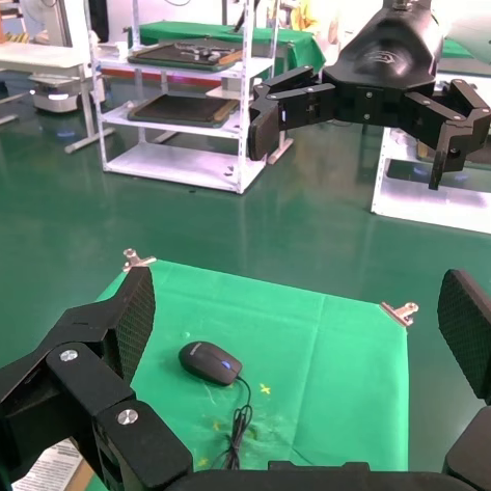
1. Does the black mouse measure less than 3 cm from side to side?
no
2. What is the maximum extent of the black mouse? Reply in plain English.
The object referred to as the black mouse is roughly 9.9 cm long.
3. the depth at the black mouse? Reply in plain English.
In camera coordinates, the black mouse has a depth of 71.8 cm.
